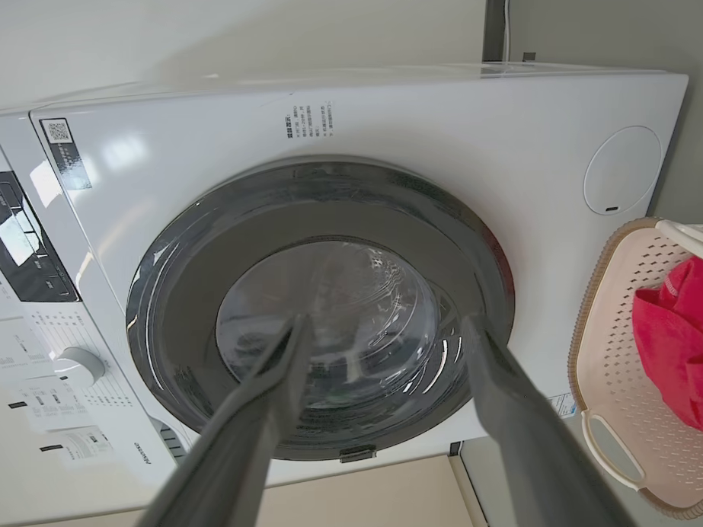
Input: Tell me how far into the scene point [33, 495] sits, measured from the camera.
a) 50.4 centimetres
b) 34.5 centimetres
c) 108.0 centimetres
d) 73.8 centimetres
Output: c
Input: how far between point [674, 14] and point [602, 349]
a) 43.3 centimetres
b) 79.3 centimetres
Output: a
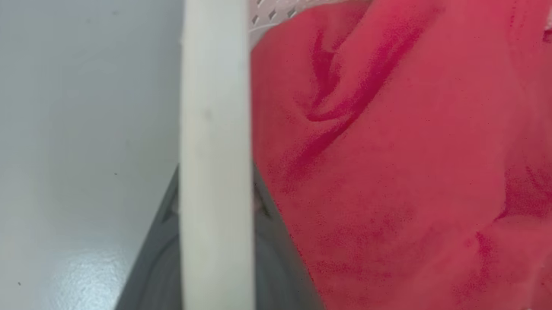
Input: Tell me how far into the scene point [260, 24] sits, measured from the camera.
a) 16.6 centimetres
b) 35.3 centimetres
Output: a
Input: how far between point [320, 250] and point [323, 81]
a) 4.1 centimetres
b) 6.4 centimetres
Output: b
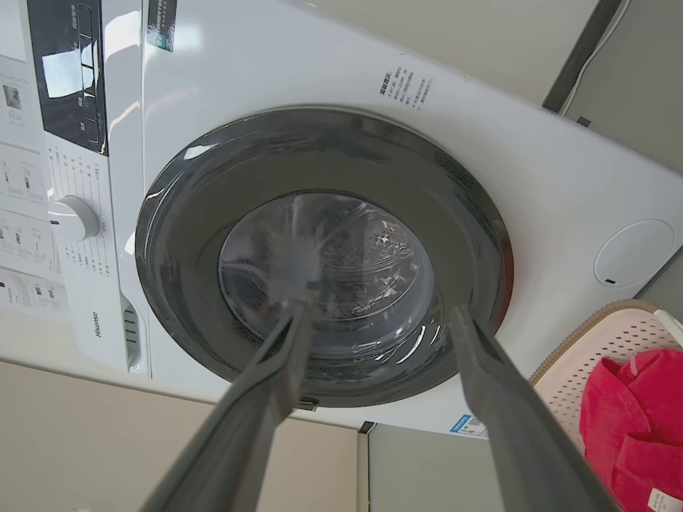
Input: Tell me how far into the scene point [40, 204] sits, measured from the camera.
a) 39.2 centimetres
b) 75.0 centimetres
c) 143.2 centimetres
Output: b
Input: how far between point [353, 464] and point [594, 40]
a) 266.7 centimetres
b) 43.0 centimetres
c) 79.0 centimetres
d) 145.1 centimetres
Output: d
